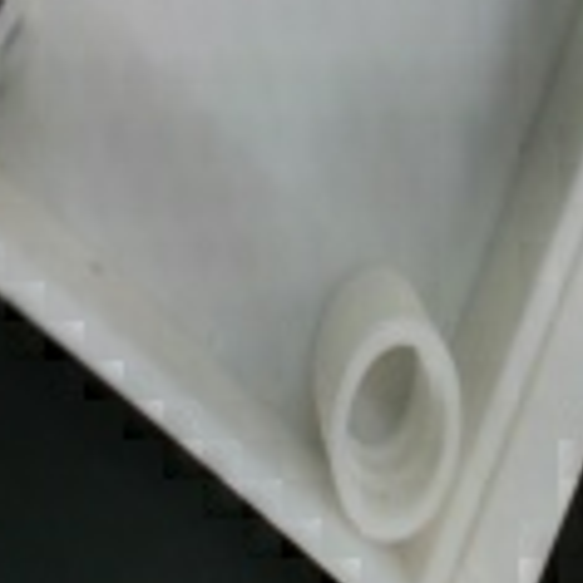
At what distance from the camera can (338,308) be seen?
0.659ft

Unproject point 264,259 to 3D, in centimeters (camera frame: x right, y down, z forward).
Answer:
(-0.7, -0.5, 20.2)

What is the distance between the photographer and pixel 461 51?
20.2 cm

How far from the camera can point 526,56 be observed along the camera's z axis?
20.6 centimetres

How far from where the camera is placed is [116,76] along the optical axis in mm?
188

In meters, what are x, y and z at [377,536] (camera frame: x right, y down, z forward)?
(0.022, 0.034, 0.194)

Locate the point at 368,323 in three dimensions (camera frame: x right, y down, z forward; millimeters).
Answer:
(19, 4, 188)

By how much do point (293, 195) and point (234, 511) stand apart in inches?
2.09

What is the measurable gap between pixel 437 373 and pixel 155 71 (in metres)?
0.08

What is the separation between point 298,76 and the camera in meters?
0.20

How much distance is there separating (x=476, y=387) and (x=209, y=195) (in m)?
0.07

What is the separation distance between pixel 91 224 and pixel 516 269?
10.7 cm

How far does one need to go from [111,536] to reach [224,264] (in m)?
0.05

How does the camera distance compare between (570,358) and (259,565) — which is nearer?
(570,358)

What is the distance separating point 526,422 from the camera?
19.5cm

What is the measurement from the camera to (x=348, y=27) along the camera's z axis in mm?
195

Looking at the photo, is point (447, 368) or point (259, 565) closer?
point (447, 368)

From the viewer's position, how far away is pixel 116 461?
0.21 meters

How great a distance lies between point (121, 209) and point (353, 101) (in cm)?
6.0

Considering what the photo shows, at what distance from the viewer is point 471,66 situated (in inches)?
8.00
